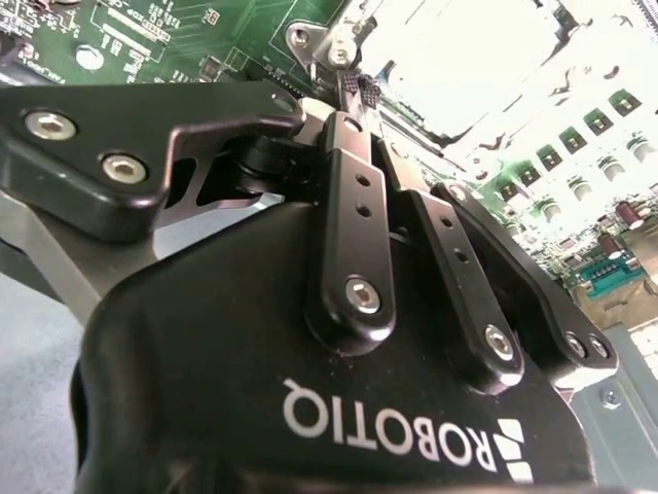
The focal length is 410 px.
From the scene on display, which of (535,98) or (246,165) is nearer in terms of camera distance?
(246,165)

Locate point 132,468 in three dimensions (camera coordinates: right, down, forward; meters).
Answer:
(-0.023, 0.027, 0.048)

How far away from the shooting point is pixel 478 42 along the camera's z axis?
0.126 m

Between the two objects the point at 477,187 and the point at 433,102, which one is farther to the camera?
the point at 477,187

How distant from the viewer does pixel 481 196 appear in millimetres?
182

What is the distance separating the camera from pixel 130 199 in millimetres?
70

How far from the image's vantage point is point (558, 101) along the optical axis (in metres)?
0.145

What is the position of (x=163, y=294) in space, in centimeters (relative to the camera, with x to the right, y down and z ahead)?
(-2.5, 0.8, 6.3)

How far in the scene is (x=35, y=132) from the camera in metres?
0.069

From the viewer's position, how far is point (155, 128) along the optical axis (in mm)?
84

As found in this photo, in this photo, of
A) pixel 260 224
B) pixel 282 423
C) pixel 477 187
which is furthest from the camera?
pixel 477 187

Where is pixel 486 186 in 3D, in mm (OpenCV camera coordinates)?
(70, -26, 179)

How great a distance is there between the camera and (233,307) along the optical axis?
0.067 metres

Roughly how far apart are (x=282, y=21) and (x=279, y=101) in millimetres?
31

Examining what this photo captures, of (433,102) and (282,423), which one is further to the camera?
(433,102)

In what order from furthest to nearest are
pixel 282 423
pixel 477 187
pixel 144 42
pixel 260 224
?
1. pixel 477 187
2. pixel 144 42
3. pixel 260 224
4. pixel 282 423

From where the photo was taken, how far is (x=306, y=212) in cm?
9.4

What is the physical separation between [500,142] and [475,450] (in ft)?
0.403

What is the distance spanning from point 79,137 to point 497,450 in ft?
0.303

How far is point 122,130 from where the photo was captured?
0.079 metres

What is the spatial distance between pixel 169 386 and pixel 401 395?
0.123 ft

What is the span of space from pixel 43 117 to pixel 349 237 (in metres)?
0.060
